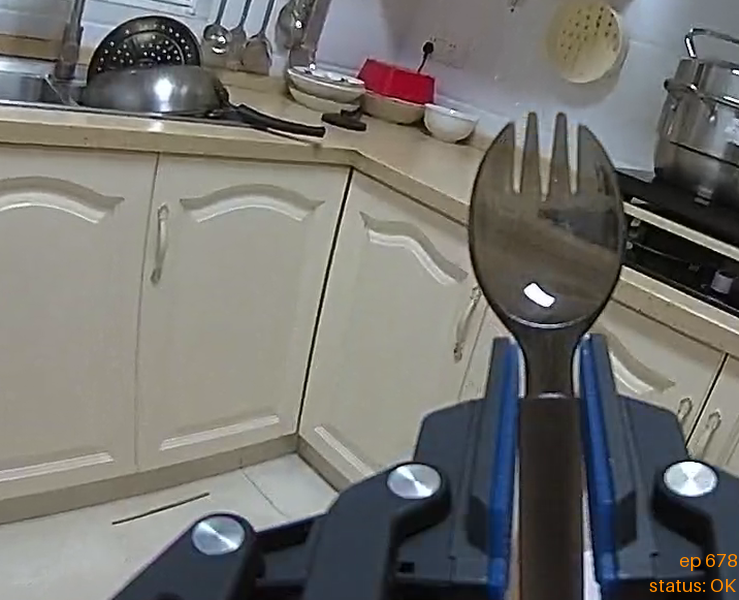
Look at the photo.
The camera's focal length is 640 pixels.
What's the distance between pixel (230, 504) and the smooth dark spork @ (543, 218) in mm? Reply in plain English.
Straight-line distance, pixel (230, 504) to the smooth dark spork @ (543, 218): 1390 mm.
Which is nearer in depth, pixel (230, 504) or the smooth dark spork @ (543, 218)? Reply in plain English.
Comparing pixel (230, 504) and the smooth dark spork @ (543, 218), the smaller distance from the camera belongs to the smooth dark spork @ (543, 218).
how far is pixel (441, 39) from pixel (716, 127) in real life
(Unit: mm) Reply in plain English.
The actual distance between pixel (716, 127) and pixel (441, 39) is close to 1086 mm.
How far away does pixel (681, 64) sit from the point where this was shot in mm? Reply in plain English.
In camera coordinates, pixel (681, 64) has a depth of 959 mm.
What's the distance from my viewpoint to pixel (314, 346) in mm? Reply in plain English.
Pixel (314, 346) has a depth from the camera of 1448 mm.
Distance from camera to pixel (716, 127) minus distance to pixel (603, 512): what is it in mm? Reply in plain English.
The camera's distance to pixel (716, 127) is greater than its distance to pixel (603, 512) by 839 mm.
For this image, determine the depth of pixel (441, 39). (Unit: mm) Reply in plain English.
Pixel (441, 39) has a depth from the camera of 1802 mm.
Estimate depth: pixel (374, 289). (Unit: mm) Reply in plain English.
Pixel (374, 289) has a depth from the camera of 1273 mm.
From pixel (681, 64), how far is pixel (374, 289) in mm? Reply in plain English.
From pixel (681, 64) to pixel (374, 289) it is 728 mm.
